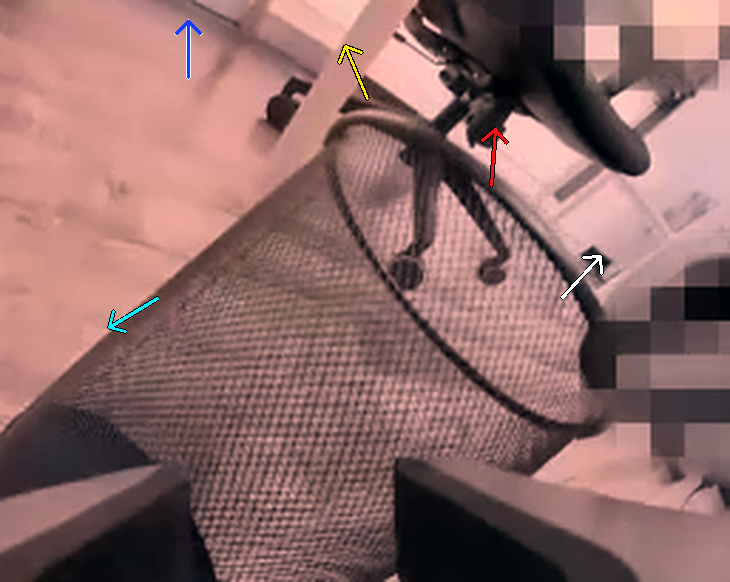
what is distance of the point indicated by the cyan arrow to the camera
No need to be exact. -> 35cm
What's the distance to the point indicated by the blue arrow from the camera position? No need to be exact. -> 78cm
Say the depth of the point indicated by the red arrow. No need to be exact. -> 79cm
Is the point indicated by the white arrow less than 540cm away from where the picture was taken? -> yes
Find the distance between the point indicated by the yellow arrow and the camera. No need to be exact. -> 44cm
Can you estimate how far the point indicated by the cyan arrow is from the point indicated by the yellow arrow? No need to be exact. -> 39cm
